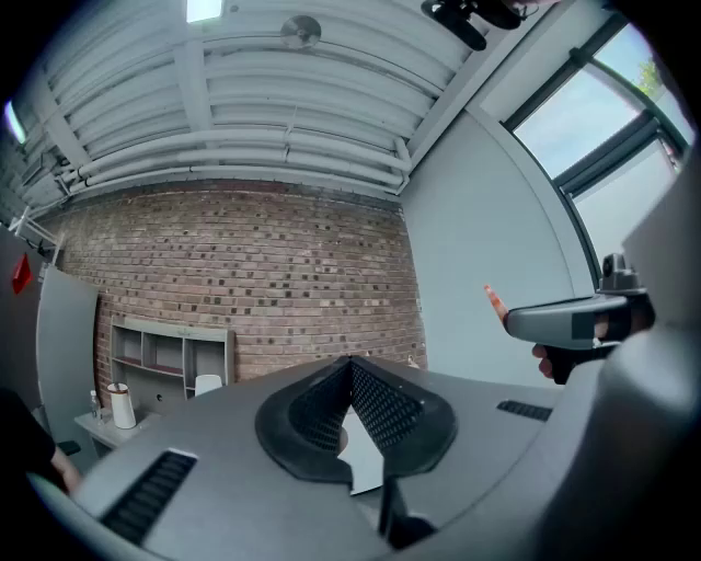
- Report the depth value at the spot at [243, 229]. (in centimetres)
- The camera is 103.4 centimetres from the spot at [243, 229].
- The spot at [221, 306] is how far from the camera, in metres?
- The spot at [221, 306] sits about 0.861 metres away.
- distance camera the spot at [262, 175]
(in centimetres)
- I'd say 117.1 centimetres.
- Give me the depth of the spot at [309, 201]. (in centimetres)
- 127.7 centimetres.
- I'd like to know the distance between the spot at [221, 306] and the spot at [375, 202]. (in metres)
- 1.521 metres
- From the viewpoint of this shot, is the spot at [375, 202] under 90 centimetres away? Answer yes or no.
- No.
